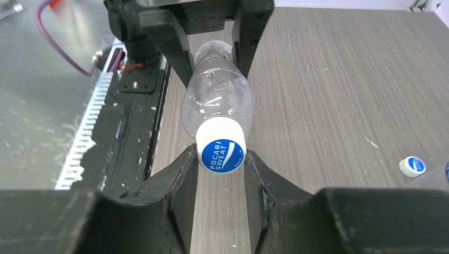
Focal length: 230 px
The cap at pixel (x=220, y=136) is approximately 3 cm in width.
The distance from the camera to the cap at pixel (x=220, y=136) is 13 cm.
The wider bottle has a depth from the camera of 16 cm.
